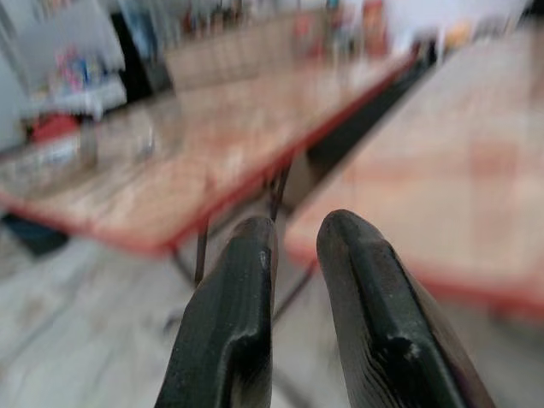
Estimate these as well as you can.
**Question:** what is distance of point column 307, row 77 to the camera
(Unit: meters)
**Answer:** 0.841m.

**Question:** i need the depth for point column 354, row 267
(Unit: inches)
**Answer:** 2.8in.

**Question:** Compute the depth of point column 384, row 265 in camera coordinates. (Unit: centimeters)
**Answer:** 6.8cm.

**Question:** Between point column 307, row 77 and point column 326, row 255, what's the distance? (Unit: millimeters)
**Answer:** 814mm.

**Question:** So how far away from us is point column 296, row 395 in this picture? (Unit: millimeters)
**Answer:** 826mm.

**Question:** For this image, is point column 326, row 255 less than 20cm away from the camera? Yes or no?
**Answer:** Yes.

